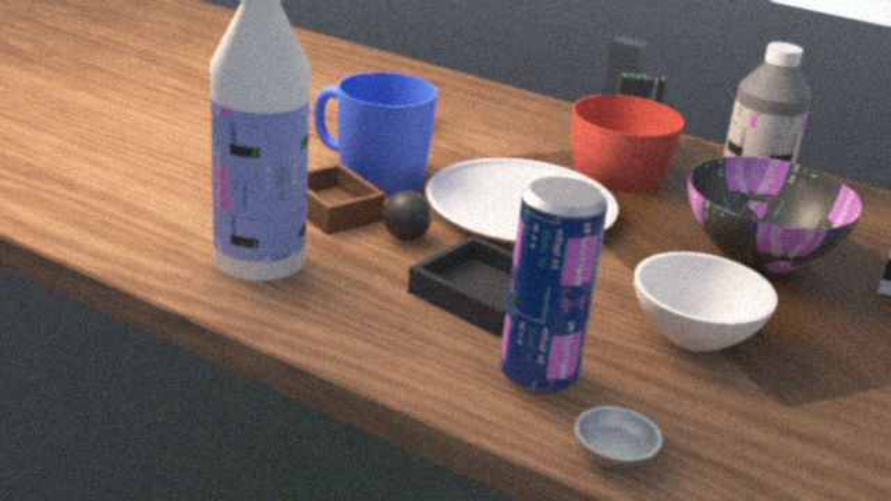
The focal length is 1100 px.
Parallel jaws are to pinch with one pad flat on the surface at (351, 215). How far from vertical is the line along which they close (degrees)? 90
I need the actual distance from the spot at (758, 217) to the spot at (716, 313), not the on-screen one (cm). 16.8
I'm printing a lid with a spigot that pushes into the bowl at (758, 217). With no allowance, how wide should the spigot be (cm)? 13.4
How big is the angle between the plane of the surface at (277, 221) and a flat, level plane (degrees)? 90
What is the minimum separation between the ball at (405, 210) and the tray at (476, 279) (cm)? 3.8
